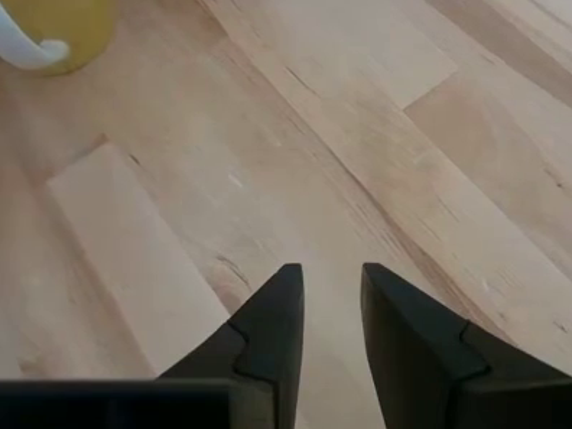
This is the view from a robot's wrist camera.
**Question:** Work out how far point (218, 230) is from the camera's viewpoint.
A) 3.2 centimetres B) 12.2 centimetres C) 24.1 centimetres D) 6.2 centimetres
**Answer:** C

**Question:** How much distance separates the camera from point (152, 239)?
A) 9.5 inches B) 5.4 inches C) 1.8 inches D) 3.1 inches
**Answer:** A

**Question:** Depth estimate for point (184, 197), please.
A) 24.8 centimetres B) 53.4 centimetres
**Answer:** A

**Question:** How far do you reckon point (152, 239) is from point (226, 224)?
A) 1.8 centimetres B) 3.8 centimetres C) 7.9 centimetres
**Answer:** B

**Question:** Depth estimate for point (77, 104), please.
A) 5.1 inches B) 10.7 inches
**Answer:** B

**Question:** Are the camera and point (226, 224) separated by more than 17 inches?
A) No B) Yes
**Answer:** A

